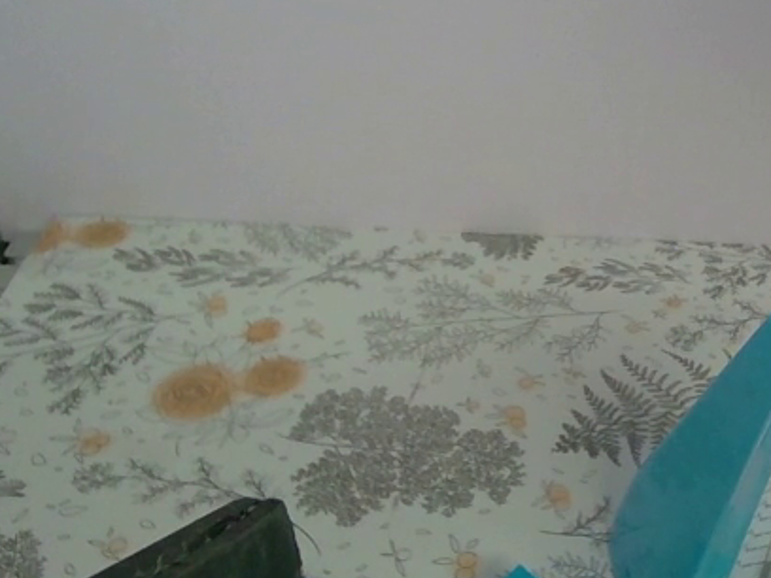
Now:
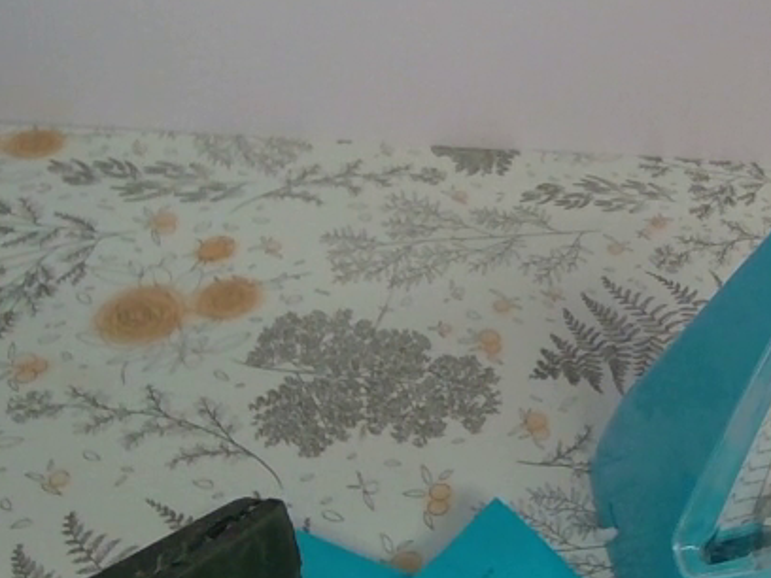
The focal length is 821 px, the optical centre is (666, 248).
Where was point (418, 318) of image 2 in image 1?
[448, 394]
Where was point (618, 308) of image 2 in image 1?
[636, 385]
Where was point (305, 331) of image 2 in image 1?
[343, 407]
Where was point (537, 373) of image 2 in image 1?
[559, 446]
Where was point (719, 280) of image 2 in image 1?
[729, 358]
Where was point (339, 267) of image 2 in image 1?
[375, 347]
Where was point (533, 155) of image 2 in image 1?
[556, 240]
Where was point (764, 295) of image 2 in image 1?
[763, 372]
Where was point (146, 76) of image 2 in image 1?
[204, 172]
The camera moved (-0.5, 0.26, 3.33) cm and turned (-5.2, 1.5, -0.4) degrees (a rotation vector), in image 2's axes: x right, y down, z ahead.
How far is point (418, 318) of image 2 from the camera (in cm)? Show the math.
Match in image 1: (448, 394)
Lens distortion: small
With the camera's turn undone = (448, 394) rotated by (5.2, -1.5, 0.4) degrees = (427, 317)
Disparity in x = 427 - 418 = 9 px, too small to triangulate
Depth by eye ≈ 45.8 cm
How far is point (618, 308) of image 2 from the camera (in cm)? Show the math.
Match in image 1: (636, 385)
Lens distortion: small
With the camera's turn undone = (636, 385) rotated by (5.2, -1.5, 0.4) degrees = (614, 309)
Disparity in x = 614 - 618 = -4 px, too small to triangulate
Depth by eye ≈ 49.3 cm
